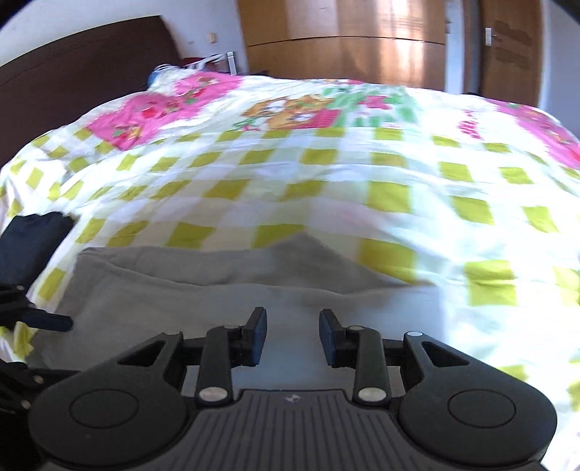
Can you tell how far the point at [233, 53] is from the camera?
140.7 centimeters
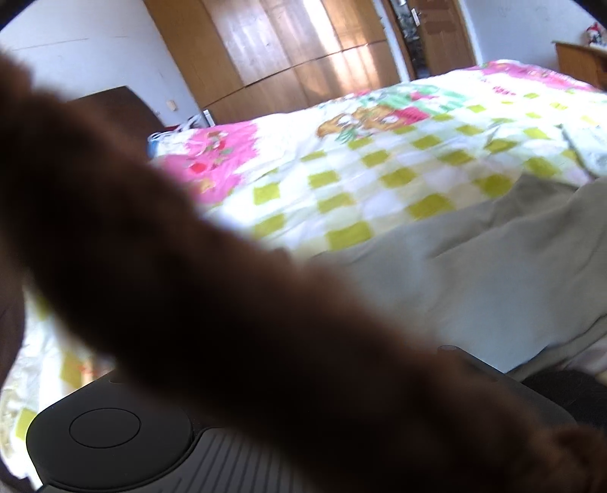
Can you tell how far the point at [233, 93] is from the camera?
201.3 centimeters
